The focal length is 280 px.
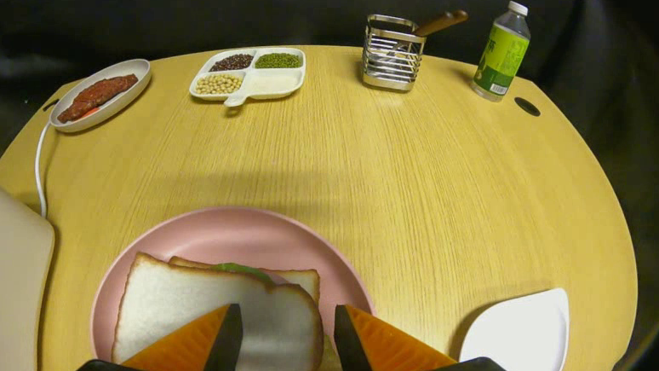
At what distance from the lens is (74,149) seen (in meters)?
0.273

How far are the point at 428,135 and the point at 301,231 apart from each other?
0.213 metres

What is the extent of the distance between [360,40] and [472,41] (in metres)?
0.267

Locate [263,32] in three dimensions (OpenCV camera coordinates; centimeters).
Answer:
(-11.8, -35.0, 46.6)

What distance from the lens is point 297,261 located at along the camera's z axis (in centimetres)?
19.6

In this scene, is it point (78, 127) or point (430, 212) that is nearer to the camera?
point (430, 212)

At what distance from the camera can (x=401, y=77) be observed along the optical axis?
1.149 feet

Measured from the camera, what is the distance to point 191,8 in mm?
384

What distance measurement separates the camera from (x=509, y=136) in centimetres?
34.0

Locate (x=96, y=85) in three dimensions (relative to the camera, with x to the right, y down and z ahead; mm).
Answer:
(-403, -219, 337)

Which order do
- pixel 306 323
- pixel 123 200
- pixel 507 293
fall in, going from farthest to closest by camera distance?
pixel 123 200
pixel 507 293
pixel 306 323

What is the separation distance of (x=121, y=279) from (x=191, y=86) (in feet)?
0.990

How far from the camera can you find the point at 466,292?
0.198m

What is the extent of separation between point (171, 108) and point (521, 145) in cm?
49.7

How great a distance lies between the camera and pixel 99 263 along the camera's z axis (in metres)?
0.183

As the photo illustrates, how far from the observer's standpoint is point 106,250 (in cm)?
19.3

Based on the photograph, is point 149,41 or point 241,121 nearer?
point 241,121

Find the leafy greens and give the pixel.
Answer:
(243, 269)
